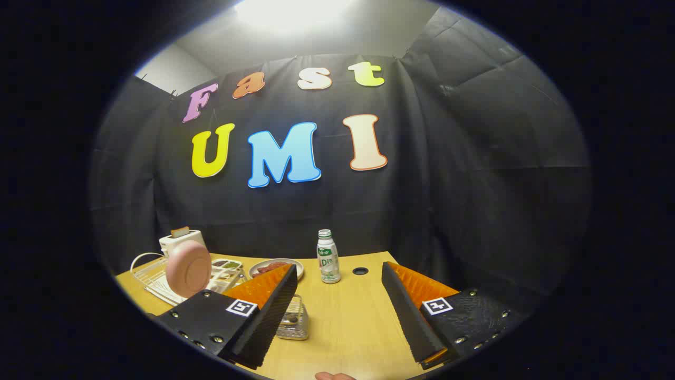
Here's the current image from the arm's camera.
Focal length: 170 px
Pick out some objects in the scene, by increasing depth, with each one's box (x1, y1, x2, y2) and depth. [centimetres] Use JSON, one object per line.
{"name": "white green bottle", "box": [317, 229, 341, 283], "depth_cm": 45.0}
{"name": "yellow letter", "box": [192, 123, 235, 177], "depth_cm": 67.6}
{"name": "orange letter", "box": [233, 72, 265, 99], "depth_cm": 68.4}
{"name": "yellow letter", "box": [297, 68, 332, 90], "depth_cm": 69.6}
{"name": "blue letter", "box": [248, 122, 321, 188], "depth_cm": 70.0}
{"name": "yellow letter", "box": [348, 62, 384, 87], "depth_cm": 70.3}
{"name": "orange letter", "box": [343, 114, 388, 170], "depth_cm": 71.2}

